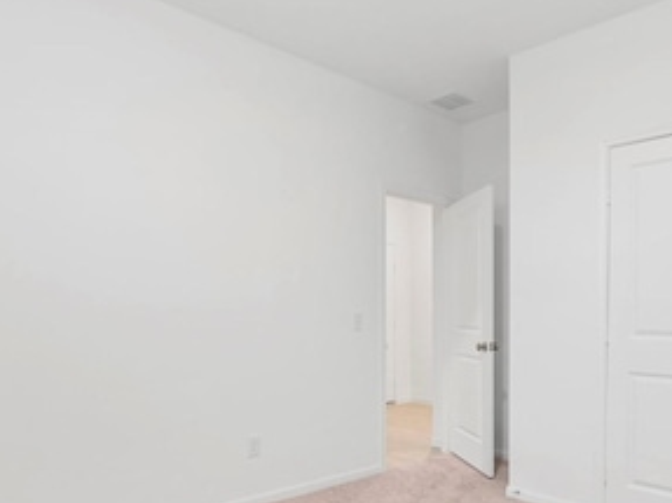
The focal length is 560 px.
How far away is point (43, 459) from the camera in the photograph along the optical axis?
2708 mm

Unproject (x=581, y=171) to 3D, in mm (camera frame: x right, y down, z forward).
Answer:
(1443, -448, 3132)

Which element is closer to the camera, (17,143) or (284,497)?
(17,143)

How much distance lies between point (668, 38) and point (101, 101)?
290cm

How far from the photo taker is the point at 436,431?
4.64 metres

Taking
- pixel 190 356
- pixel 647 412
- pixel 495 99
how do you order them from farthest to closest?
pixel 495 99
pixel 190 356
pixel 647 412

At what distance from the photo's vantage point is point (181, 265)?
323 cm

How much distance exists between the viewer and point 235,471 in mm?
3270

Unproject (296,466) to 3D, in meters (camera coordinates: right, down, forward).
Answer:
(-0.24, 1.41, 3.52)

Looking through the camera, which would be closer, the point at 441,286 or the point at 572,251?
the point at 572,251

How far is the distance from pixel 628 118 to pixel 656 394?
1.51m

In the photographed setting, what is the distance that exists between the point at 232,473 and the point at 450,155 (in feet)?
9.99

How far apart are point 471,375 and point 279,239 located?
179 cm

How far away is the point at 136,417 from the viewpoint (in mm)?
2988

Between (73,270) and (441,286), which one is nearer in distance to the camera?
(73,270)

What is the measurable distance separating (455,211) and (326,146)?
48.9 inches

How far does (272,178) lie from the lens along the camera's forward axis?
363 centimetres

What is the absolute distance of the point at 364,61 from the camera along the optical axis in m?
3.82

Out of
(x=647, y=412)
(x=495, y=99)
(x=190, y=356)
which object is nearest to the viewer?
(x=647, y=412)

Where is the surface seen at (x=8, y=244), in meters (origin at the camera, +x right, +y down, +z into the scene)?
(-1.44, 0.00, 2.73)

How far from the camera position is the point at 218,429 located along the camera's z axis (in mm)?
3241

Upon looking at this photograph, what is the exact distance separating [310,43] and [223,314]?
5.71 feet

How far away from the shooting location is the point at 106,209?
302 cm
